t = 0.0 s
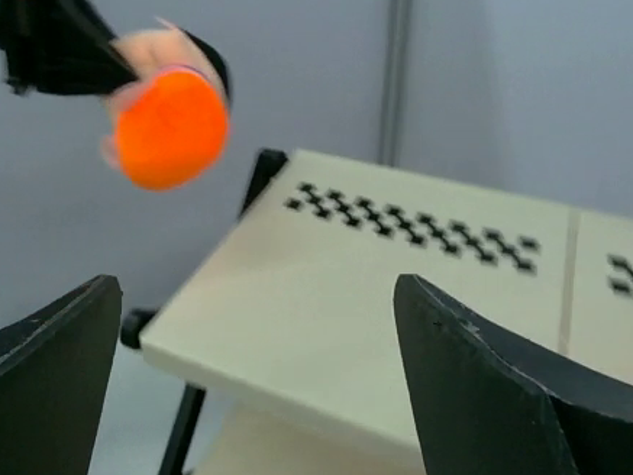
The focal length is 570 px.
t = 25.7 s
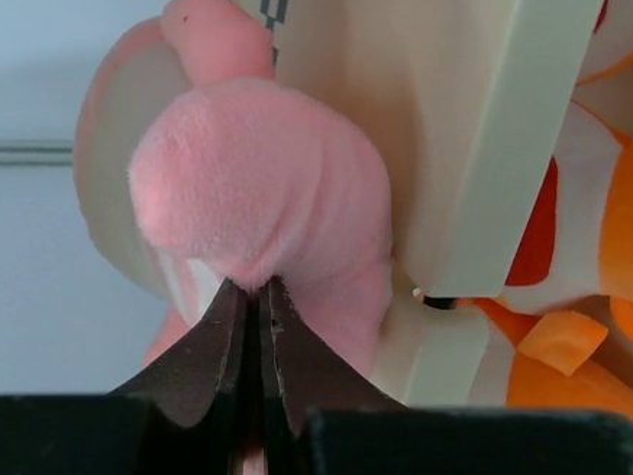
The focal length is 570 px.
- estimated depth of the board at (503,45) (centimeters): 12.6
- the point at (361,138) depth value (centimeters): 15.3
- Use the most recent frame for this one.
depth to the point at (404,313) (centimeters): 16.7
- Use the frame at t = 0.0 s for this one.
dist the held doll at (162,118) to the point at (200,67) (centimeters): 5.5
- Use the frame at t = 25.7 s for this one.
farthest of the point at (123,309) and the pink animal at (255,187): point at (123,309)
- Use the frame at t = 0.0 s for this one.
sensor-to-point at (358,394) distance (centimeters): 30.6
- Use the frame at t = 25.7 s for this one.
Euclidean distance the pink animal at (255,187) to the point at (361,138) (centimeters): 3.7
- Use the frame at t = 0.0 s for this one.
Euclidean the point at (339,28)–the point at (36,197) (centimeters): 54.1
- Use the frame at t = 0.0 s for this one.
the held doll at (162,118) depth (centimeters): 39.5
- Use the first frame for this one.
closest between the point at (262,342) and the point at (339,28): point at (262,342)
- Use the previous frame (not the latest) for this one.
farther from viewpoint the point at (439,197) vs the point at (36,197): point at (36,197)
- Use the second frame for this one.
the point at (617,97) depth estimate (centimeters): 30.8
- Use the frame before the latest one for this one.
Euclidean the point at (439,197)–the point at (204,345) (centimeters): 22.1
